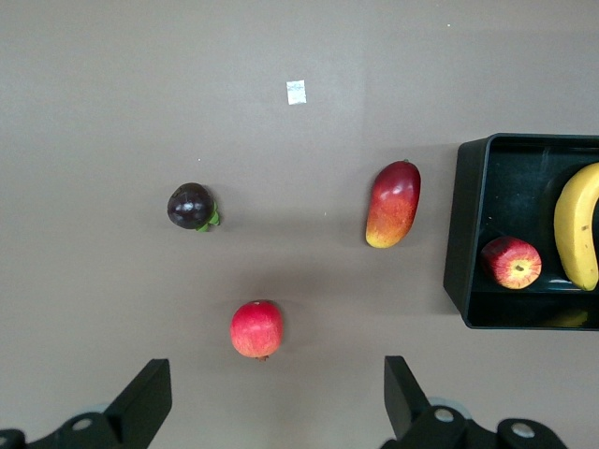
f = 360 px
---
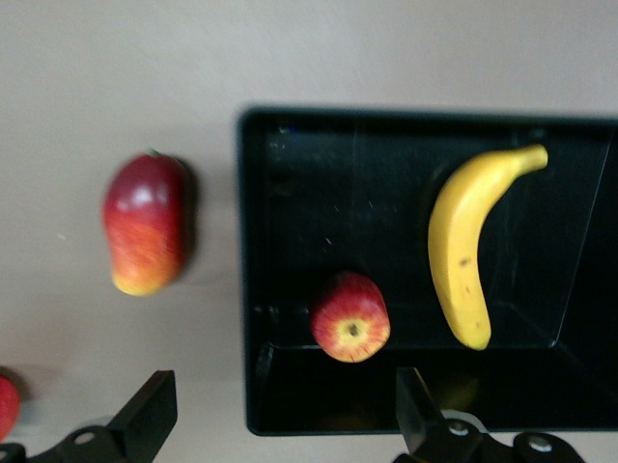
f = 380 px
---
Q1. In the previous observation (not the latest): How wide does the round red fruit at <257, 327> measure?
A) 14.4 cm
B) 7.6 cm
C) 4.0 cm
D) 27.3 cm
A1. B

